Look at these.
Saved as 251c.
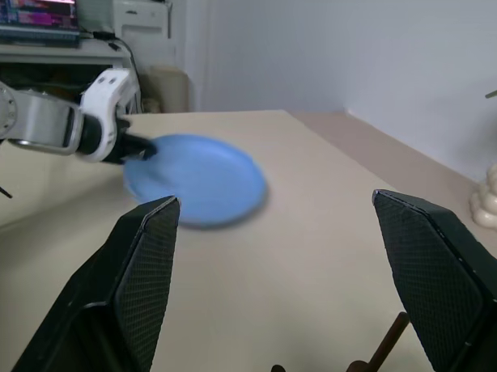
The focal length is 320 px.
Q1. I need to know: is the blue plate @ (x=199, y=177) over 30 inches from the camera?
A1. no

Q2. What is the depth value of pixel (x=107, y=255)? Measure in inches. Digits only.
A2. 2.6

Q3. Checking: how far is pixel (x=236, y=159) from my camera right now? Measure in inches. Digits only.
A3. 20.3

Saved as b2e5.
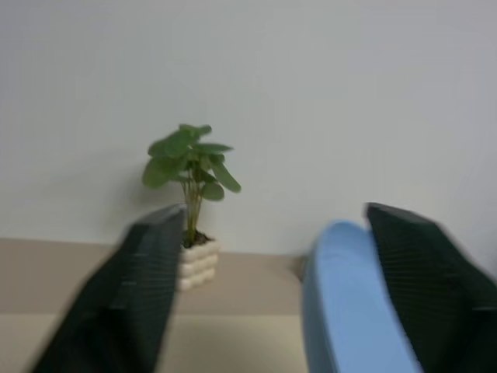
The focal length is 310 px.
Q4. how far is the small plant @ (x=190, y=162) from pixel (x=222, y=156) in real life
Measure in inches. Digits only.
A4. 2.2

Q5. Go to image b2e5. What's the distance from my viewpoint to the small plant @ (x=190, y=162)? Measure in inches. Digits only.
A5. 20.3

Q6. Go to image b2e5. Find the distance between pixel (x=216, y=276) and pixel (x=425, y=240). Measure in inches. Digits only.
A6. 22.1

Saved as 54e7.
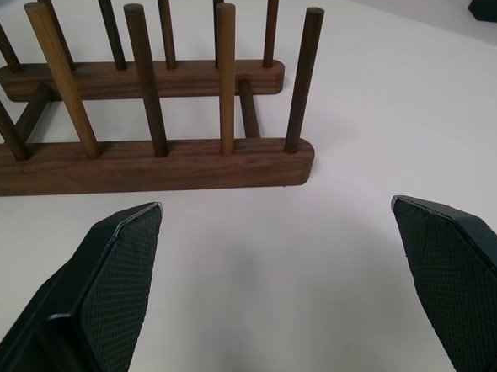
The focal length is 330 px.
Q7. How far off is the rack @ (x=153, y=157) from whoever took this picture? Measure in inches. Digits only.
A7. 7.4

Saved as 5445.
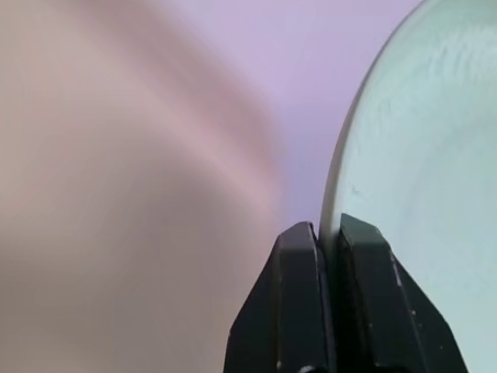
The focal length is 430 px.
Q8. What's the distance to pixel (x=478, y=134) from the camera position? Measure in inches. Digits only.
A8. 5.5

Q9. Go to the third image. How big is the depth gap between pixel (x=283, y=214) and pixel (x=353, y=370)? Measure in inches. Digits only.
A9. 2.4

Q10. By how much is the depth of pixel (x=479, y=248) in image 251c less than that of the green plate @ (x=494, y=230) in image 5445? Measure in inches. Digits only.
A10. 2.6

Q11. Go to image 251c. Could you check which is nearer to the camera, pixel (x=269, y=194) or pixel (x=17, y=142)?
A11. pixel (x=17, y=142)

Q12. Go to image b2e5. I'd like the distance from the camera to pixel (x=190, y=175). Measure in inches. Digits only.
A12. 21.2

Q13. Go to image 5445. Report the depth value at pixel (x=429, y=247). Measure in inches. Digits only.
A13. 4.8

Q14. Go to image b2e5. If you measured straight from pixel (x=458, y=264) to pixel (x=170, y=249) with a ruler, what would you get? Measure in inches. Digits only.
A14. 2.8

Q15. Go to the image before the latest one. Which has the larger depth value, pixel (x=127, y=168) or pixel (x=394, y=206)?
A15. pixel (x=127, y=168)

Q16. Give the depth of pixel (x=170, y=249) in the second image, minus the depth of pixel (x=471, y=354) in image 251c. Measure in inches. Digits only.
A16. 1.1

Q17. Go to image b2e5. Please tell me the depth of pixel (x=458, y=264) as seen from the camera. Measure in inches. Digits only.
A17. 2.6

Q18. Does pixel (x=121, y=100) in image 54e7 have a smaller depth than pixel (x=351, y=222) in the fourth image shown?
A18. no

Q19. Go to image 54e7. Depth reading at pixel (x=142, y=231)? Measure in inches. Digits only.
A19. 3.4

